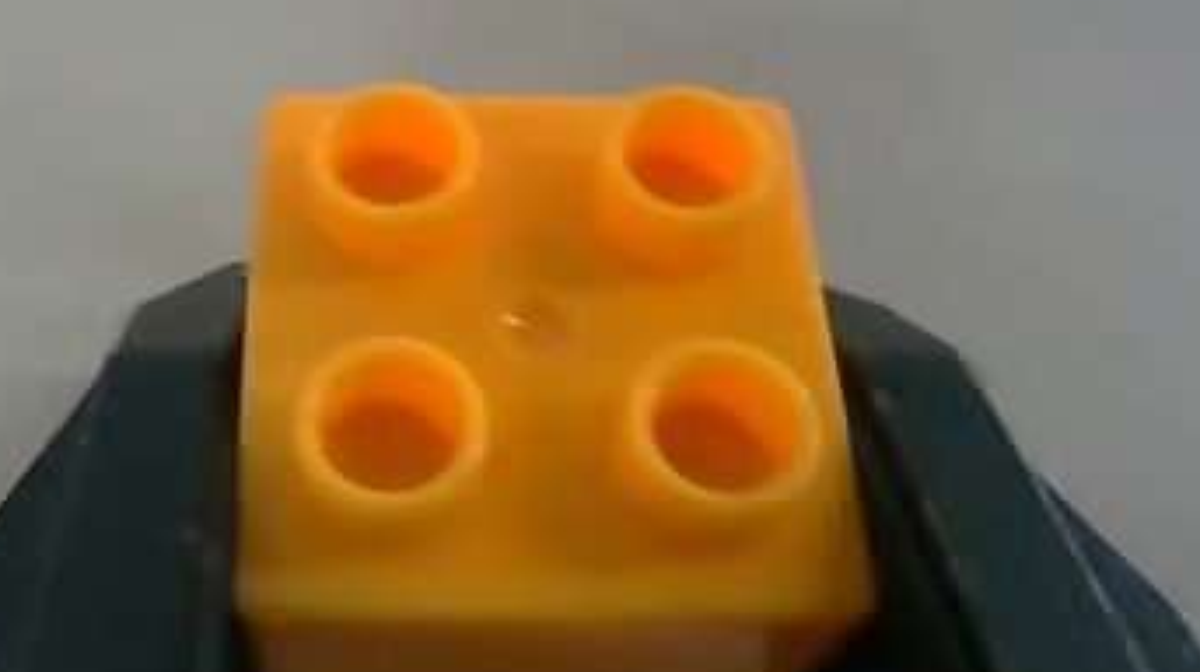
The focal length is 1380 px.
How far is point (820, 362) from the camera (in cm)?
7.4
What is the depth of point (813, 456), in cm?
6.8
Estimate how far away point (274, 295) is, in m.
0.076
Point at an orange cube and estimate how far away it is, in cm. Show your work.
Location: (537, 418)
Edge pixels: (243, 430), (844, 430)
Apparent span = 844 - 243 = 601 px
Physical span ≈ 3.1 cm
Distance = focal length * physical span / apparent span = 1380 * 3.1 / 601 = 7.1 cm
